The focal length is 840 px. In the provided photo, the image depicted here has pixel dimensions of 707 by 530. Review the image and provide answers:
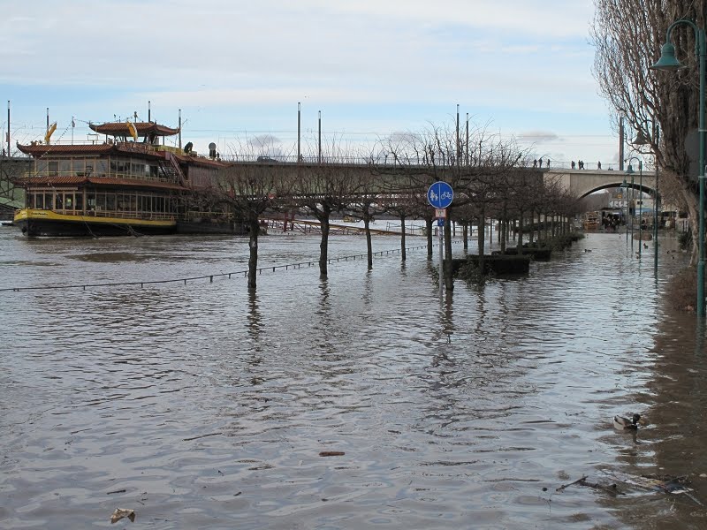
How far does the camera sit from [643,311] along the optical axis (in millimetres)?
18672

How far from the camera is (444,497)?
6.39m

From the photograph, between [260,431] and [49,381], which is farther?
[49,381]

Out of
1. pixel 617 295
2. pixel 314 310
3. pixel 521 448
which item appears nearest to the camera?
pixel 521 448

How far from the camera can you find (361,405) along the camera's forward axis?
9.34m

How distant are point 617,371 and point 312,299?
1123 cm

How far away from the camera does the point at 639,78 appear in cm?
2803

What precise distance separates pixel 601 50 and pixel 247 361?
77.0 ft

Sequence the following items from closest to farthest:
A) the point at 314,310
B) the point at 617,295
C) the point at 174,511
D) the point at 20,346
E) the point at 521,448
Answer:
the point at 174,511 < the point at 521,448 < the point at 20,346 < the point at 314,310 < the point at 617,295

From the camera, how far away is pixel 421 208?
36.6 m

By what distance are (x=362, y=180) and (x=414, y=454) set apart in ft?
122

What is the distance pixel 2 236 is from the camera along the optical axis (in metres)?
79.8

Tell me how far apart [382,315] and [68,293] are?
1018cm

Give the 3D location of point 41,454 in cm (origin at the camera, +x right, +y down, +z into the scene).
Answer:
(-282, 171, 756)

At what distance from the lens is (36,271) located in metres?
34.4

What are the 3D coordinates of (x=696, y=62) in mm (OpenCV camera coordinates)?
(9930, -5866, 24266)

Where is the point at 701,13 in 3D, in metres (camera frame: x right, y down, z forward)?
(10.34, -7.47, 24.94)

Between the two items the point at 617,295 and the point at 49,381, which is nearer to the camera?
the point at 49,381

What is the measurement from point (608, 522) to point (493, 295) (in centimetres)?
1666

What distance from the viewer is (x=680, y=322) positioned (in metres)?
16.4

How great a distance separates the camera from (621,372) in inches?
445

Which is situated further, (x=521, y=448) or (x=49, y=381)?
(x=49, y=381)

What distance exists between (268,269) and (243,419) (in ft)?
83.2
